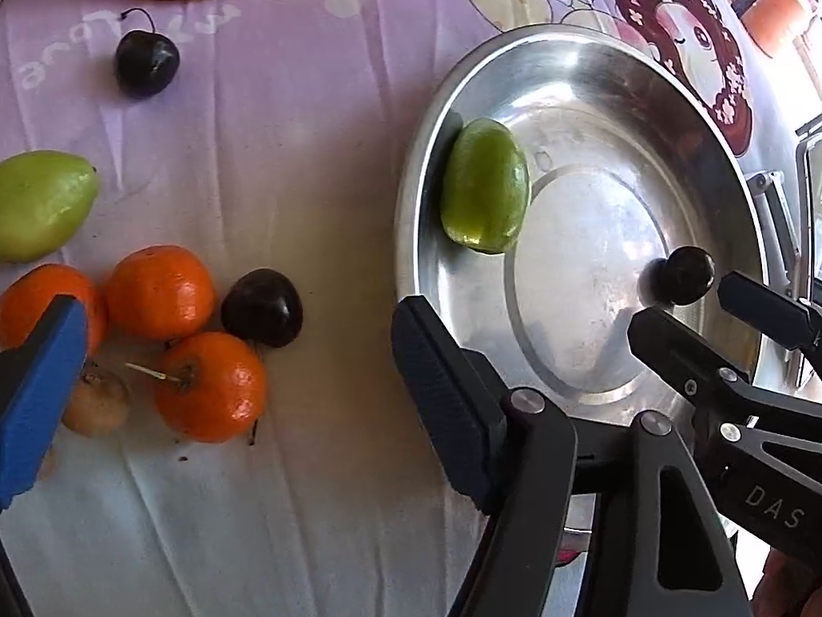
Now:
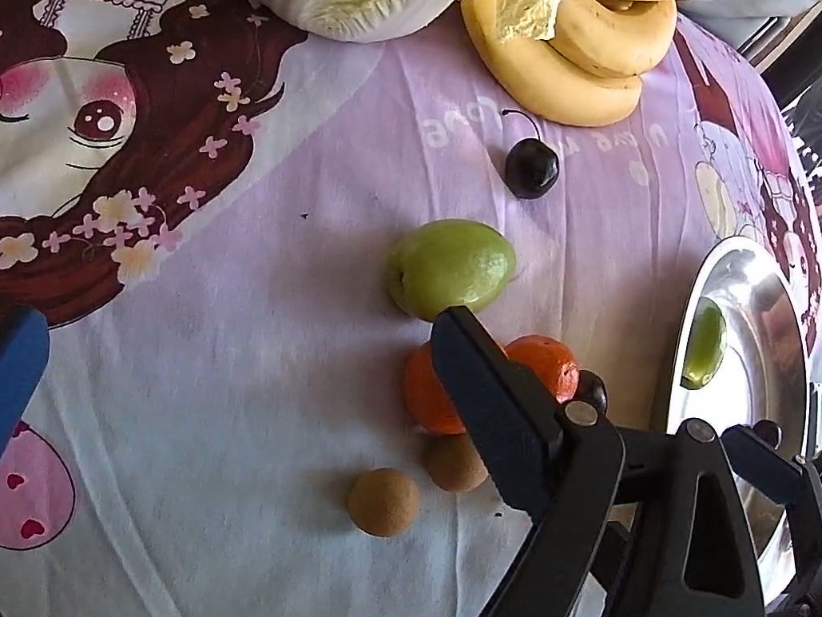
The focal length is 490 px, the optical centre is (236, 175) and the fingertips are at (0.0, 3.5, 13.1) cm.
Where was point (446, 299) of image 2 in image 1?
[11, 243]
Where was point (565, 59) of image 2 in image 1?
out of view
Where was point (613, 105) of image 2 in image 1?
out of view
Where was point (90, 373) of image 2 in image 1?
out of view
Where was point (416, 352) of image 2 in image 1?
[8, 295]
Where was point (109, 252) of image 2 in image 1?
out of view
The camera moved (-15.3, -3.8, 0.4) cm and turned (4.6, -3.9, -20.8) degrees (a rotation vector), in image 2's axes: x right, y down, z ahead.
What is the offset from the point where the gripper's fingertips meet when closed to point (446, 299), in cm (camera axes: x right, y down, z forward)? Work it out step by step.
In image 1: (11, 243)
Lens distortion: too large to triangulate
Depth by eye ≈ 15.8 cm
Right of the camera ≈ 7.4 cm
Down from the camera ≈ 4.4 cm
From the fingertips = (right, down, depth) − fingertips = (7.4, 4.4, 15.8) − (0.0, 3.5, 13.1) = (7.4, 0.9, 2.7) cm
If I closed now, would that point be between the fingertips? no
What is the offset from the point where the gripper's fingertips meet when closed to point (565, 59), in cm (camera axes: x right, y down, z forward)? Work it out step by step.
In image 1: out of view, so can't triangulate
Depth by eye ≈ 21.9 cm
Right of the camera ≈ 17.9 cm
Down from the camera ≈ -6.3 cm
From the fingertips = (right, down, depth) − fingertips = (17.9, -6.3, 21.9) − (0.0, 3.5, 13.1) = (17.9, -9.8, 8.8) cm
If I closed now, would that point be between the fingertips? no
